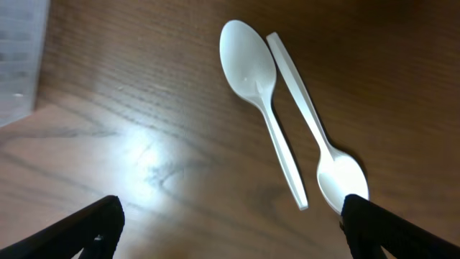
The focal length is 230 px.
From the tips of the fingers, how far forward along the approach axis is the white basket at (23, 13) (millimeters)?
111
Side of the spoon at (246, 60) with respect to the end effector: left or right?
right
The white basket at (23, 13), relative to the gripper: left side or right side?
left
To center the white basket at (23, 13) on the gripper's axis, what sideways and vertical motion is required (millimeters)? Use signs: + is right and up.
-146, 77
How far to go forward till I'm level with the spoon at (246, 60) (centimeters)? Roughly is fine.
11
